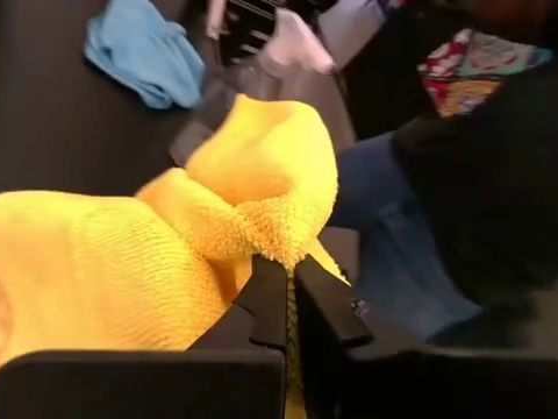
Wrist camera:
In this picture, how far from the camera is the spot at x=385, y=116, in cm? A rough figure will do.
214 cm
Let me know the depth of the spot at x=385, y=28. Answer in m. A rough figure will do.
2.26 m
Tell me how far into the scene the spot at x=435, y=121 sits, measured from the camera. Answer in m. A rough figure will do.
0.89 m
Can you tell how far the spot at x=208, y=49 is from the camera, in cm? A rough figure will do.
69 cm
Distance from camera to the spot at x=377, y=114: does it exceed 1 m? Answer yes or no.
yes
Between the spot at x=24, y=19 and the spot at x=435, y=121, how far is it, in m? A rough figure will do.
0.81 m
